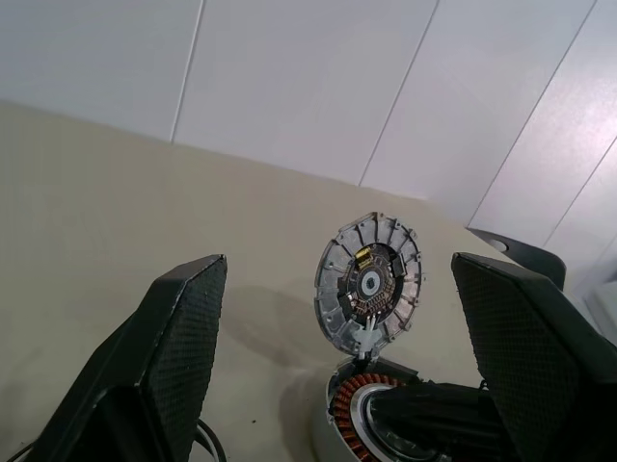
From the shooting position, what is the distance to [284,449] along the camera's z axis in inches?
7.59

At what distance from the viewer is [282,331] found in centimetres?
27.9

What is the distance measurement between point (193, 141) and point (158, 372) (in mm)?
615

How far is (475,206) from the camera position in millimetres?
996

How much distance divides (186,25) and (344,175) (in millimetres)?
393

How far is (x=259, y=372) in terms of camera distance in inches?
9.20

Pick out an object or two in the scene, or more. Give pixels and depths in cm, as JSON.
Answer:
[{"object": "lid", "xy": [369, 283], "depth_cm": 24.0}, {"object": "housing", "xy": [362, 415], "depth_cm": 20.0}]

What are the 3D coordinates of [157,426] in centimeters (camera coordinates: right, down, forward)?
(-2.6, 3.3, 6.2)

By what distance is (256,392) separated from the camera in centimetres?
22.0

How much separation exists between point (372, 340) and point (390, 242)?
6.4 cm

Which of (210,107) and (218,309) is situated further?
(210,107)

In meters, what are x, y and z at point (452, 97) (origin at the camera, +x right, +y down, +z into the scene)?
(0.298, -0.281, 0.805)

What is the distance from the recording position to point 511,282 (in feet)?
0.250

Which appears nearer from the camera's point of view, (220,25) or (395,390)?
(395,390)

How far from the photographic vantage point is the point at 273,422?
20.5 cm

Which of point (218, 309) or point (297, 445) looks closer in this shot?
point (218, 309)

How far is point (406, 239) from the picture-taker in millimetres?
251
